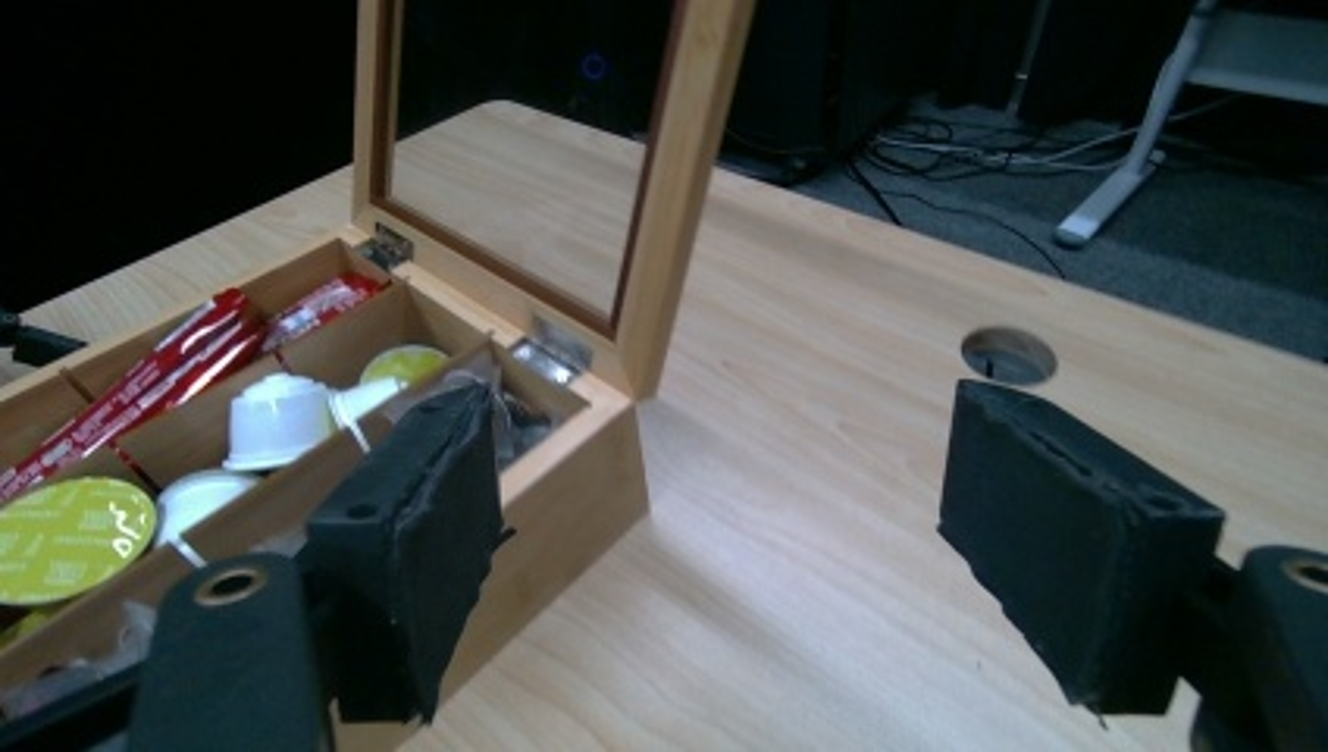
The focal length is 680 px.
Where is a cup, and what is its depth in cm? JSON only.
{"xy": [283, 424], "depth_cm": 28.1}
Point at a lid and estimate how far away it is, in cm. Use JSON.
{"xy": [515, 214], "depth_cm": 31.9}
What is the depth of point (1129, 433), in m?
0.334
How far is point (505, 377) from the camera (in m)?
0.305
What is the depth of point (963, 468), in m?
0.093
